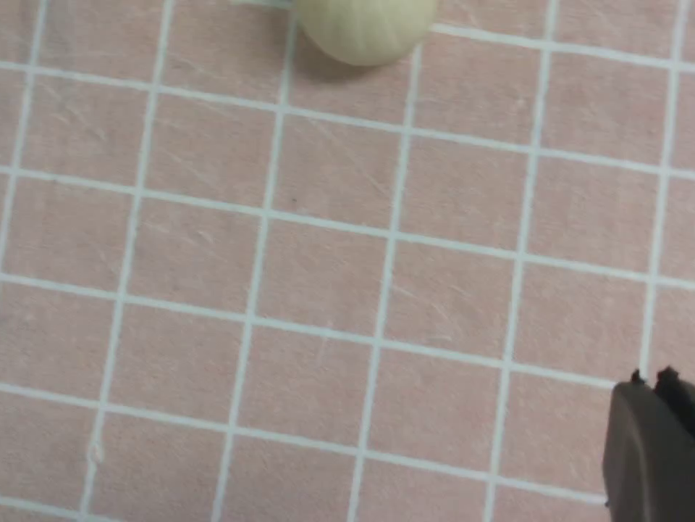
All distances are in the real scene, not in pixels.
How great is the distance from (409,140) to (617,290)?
0.324ft

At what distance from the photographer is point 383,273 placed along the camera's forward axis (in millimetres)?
254

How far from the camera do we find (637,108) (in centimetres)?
25.1

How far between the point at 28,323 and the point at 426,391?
0.517ft

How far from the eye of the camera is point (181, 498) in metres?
0.254

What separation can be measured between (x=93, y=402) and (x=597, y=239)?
204 mm

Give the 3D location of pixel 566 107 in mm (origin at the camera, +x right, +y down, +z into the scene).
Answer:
(86, -60, 254)

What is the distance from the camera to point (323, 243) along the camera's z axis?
258 mm

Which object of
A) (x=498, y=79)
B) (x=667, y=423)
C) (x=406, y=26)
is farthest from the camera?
(x=498, y=79)

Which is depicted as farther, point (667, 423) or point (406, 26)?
point (406, 26)

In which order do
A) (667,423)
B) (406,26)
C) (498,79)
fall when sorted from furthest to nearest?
(498,79) → (406,26) → (667,423)

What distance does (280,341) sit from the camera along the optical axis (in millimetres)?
256

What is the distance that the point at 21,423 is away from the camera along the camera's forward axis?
0.865 ft

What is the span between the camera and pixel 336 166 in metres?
0.261

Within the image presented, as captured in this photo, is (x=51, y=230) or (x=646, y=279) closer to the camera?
(x=646, y=279)

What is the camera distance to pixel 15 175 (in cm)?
27.4

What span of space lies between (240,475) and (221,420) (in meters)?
0.022

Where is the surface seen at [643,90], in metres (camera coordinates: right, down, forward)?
(0.115, -0.067, 0.252)

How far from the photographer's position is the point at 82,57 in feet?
0.905

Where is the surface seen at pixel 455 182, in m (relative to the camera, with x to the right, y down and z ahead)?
(0.042, -0.031, 0.255)

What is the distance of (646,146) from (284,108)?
14.3 centimetres

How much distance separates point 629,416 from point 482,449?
0.157 meters
